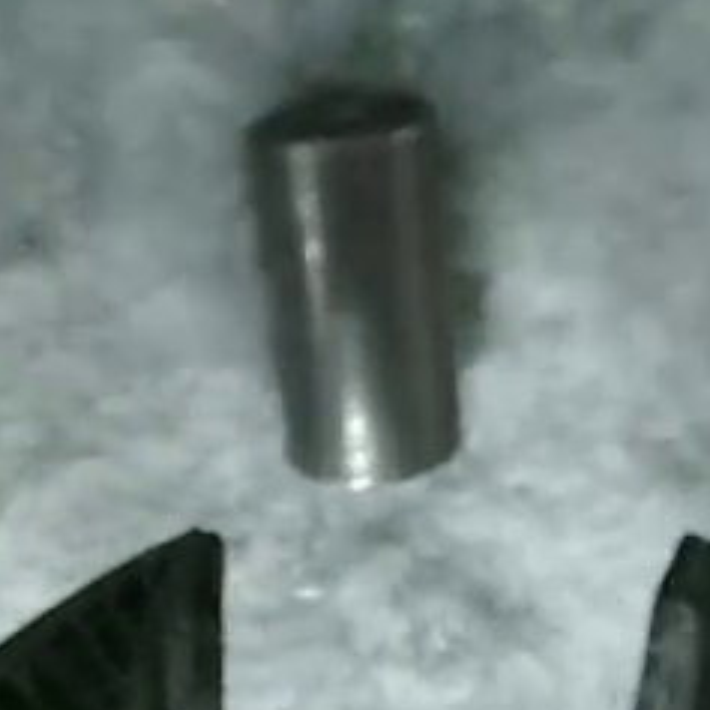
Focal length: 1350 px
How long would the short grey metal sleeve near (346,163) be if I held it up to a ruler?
It's 38 mm long.

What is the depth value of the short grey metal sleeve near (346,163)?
117 mm from the camera.

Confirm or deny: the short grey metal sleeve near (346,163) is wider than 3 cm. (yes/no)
no

